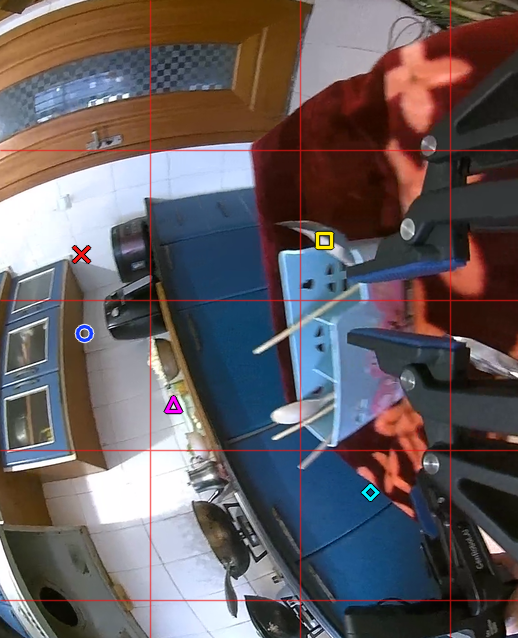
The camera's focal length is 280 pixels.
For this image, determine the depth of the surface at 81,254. 135.0 centimeters
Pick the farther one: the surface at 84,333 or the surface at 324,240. the surface at 84,333
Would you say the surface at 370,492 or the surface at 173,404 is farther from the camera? the surface at 173,404
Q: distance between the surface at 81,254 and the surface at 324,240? 160.3 centimeters
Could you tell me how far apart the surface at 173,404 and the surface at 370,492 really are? 93.1 centimeters
